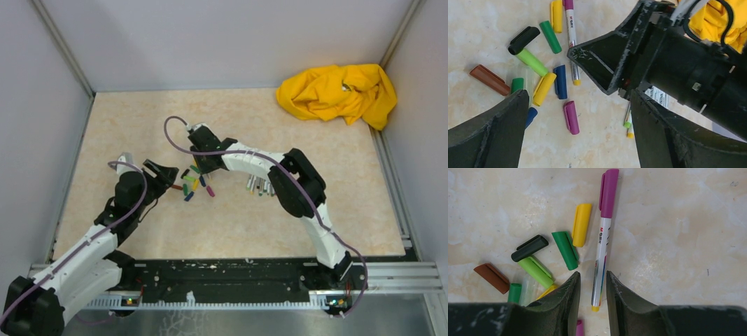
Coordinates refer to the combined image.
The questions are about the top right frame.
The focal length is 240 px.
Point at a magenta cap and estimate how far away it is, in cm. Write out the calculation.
Pixel: (570, 117)
Edge pixels: (568, 101), (574, 134)
Span in the image = √((574 - 568)² + (134 - 101)²) = 34 px
Actual span ≈ 4.2 cm
Depth = focal length · actual span / span in the image = 240 · 4.2 / 34 = 29.6 cm
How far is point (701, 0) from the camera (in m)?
0.20
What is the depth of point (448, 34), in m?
0.21
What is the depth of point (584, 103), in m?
0.33
